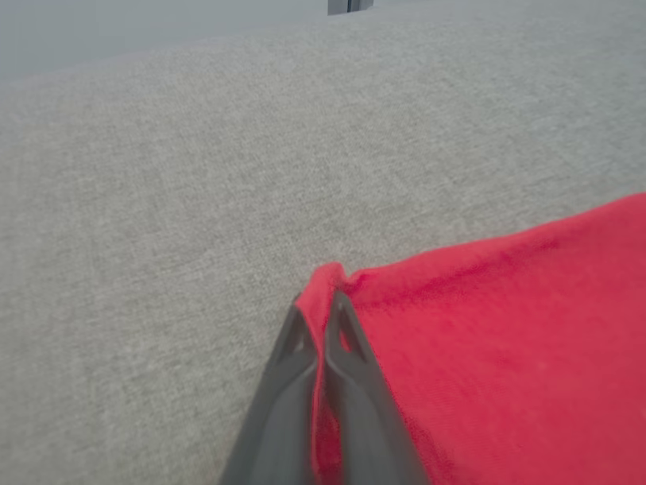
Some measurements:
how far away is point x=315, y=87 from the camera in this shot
16.9 centimeters
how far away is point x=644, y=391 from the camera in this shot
8.4 centimeters
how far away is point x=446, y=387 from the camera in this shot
8.5 centimeters
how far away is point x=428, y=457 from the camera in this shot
7.6 centimeters
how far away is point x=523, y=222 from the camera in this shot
11.8 centimeters
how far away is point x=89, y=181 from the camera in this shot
13.2 centimeters
